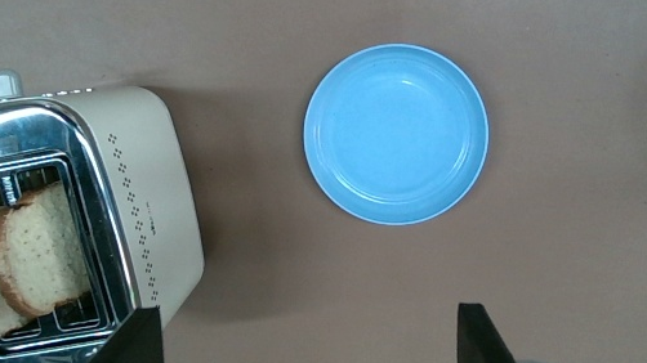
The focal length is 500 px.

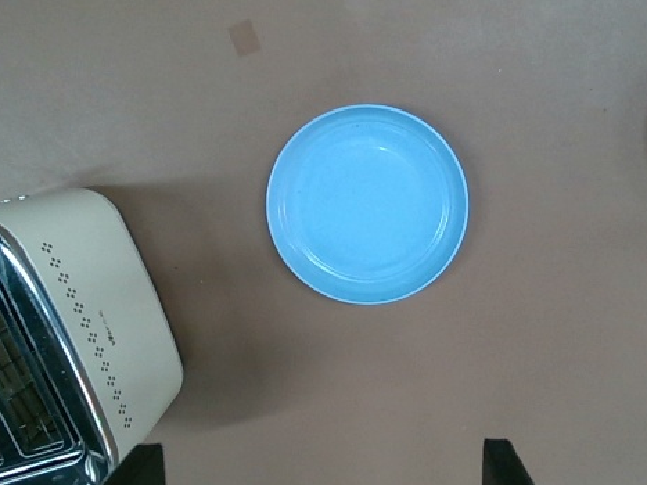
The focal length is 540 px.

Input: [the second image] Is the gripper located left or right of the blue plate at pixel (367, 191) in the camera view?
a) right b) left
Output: b
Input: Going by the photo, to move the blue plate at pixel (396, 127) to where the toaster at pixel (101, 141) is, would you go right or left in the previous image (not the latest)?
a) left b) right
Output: a
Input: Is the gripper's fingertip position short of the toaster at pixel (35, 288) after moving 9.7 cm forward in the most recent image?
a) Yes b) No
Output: a
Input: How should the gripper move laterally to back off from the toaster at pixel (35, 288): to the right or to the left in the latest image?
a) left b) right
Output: b
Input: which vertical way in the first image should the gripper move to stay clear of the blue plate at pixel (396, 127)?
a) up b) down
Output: b
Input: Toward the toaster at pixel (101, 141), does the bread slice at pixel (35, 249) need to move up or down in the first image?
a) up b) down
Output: a
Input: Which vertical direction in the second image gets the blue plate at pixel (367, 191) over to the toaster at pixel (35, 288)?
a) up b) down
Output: b
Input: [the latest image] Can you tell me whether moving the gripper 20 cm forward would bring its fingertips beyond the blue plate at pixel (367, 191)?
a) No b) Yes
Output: a
